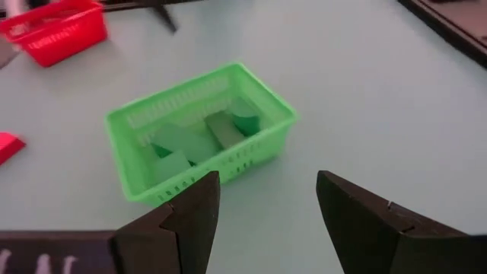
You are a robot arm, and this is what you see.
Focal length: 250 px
**Question:** If the arm must approach the small green block near (246, 117) from the side without crossing over the red block near (12, 144) in the image, should it come from the right or left?
**Answer:** Right.

**Question:** If paper is unrolled rightward across the image from beyond both, which of the red block near (12, 144) or the small green block near (246, 117) vanishes under it second?
**Answer:** The small green block.

